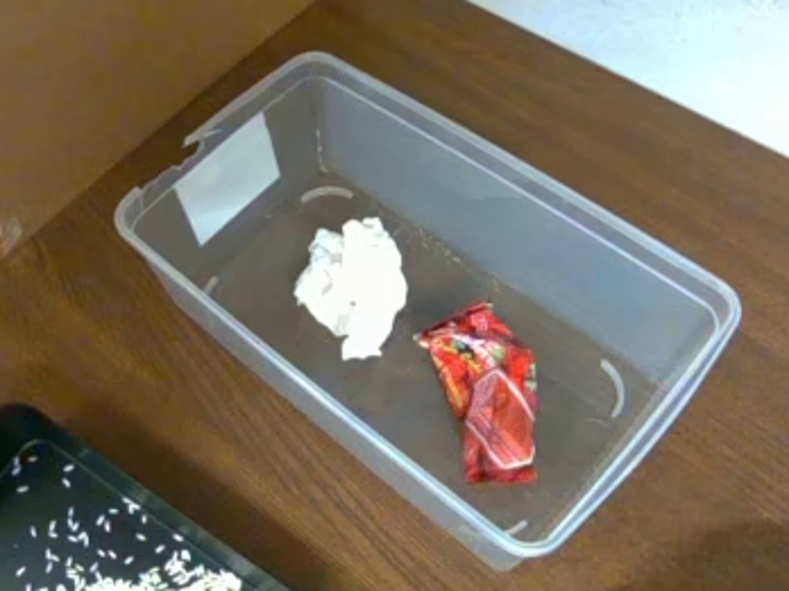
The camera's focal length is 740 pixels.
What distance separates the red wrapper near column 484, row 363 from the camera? 44.9 centimeters
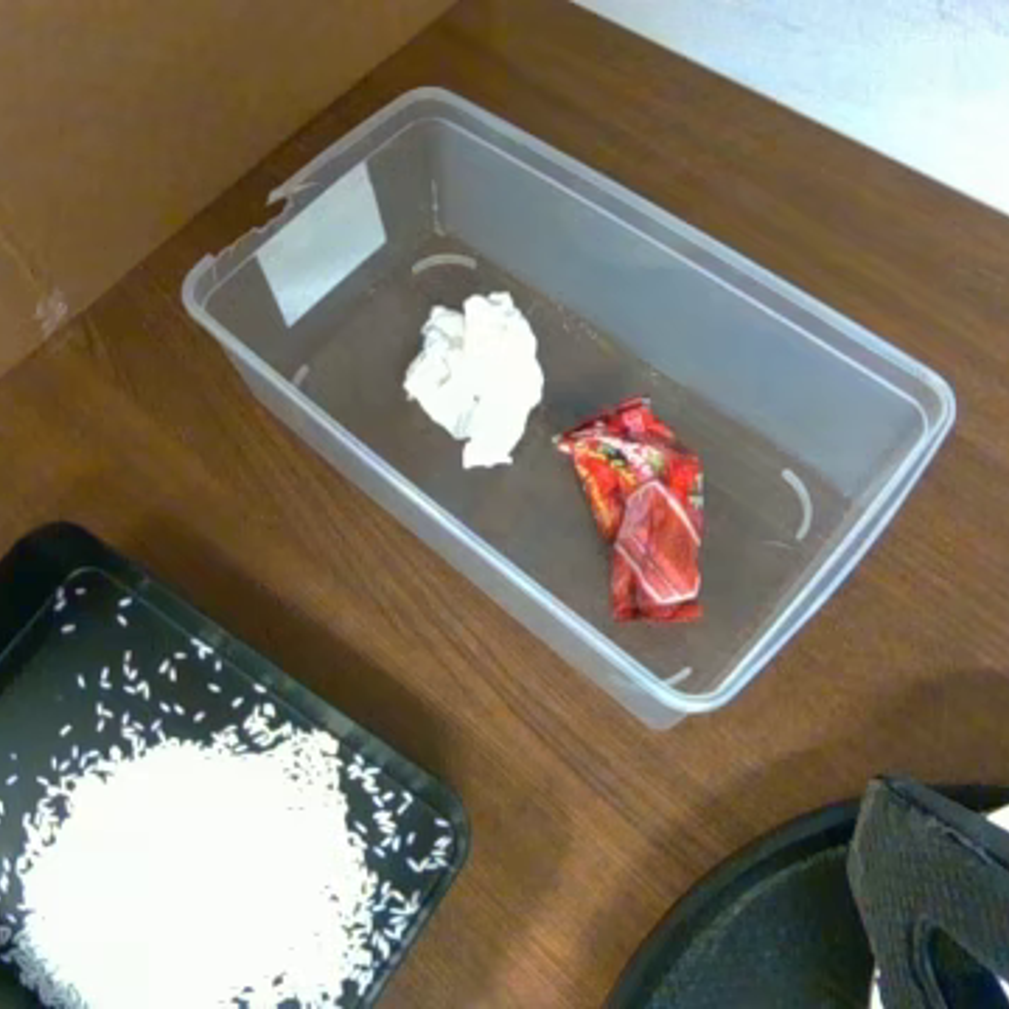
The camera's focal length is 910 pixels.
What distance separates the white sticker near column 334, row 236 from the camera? 50.2 centimeters
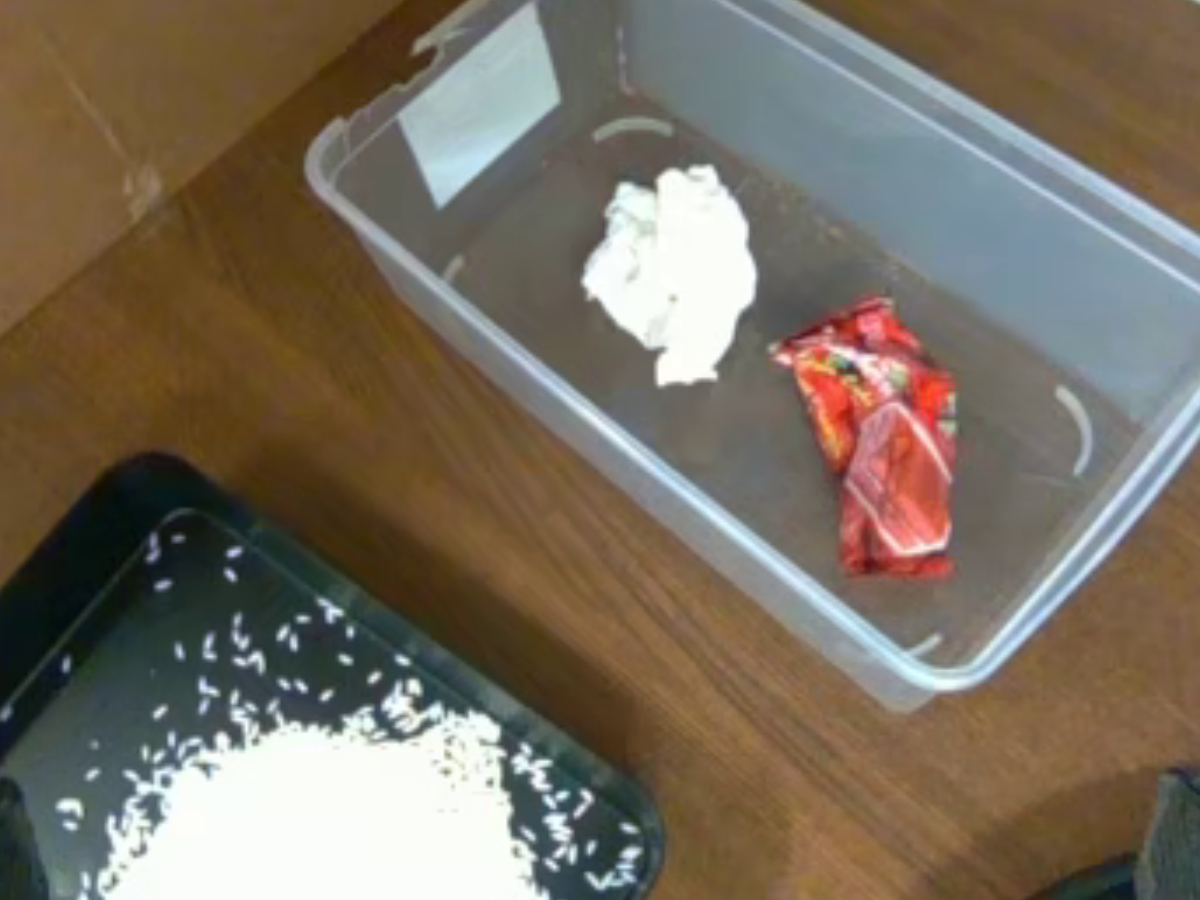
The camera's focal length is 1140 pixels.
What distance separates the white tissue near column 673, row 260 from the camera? 48.4 centimeters
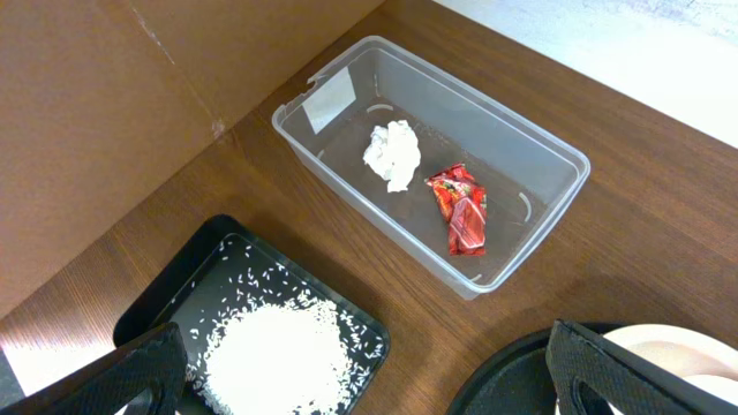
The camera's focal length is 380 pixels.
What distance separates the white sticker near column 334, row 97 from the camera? 50.2 centimeters
